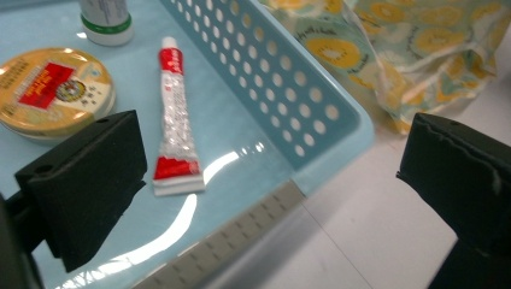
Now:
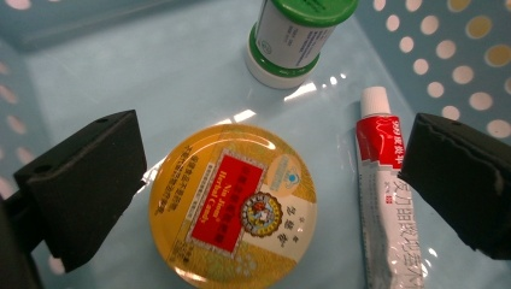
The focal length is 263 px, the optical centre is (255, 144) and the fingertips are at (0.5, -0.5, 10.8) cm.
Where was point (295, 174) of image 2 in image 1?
[97, 71]
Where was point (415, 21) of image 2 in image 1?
out of view
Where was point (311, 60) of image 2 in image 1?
[122, 21]
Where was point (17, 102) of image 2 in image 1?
out of view
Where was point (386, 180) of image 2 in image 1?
[166, 78]
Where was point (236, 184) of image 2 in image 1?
[54, 76]
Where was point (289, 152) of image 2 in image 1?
[95, 61]
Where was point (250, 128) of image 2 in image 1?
[68, 49]
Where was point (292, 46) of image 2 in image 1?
[94, 6]
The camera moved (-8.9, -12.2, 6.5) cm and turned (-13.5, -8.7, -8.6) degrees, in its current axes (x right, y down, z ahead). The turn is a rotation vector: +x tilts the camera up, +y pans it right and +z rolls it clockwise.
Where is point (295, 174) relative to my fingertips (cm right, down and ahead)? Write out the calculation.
In image 1: (97, 71)
Lens distortion: small
Without the rotation = (97, 71) rotated by (13.5, 8.7, 8.6) degrees = (151, -15)
Parallax in y = -15 - 174 = -189 px
Pixels from centre = -15 - 144 = -159 px
Depth = (focal length · move down - pixels from centre · move ahead) / parallax = (263 · (-12.2) - (-159) · 6.5) / (-189) = (-3208.6 - (-1033.5)) / (-189) = -2175.1 / (-189) = 11.5 cm
Right of the camera = (x - centre x) · depth / focal length = (295 - 255) · 11.5 / 263 = 1.7 cm
Down from the camera = (y - centre y) · depth / focal length = (174 - 144) · 11.5 / 263 = 1.3 cm
From the fingertips = (right, down, depth) - fingertips = (1.7, 1.3, 11.5) - (0.5, -0.5, 10.8) = (1.2, 1.8, 0.7) cm
Is that point where the fingertips would close? no
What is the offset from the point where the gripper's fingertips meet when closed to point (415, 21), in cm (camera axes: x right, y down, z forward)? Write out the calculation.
In image 1: out of view, so can't triangulate
Estimated depth ≈ 13.5 cm
Right of the camera = (x - centre x) · depth / focal length = (415 - 255) · 13.5 / 263 = 8.2 cm
Down from the camera = (y - centre y) · depth / focal length = (21 - 144) · 13.5 / 263 = -6.3 cm
From the fingertips = (right, down, depth) - fingertips = (8.2, -6.3, 13.5) - (0.5, -0.5, 10.8) = (7.7, -5.8, 2.7) cm
Is that point where the fingertips would close? no
